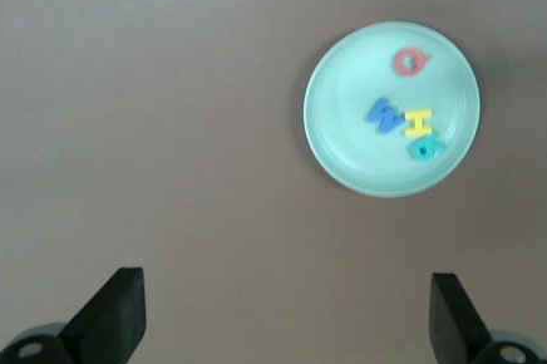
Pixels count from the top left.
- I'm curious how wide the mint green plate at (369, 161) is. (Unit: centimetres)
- 19.8 centimetres
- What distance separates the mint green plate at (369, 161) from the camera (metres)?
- 0.581 metres
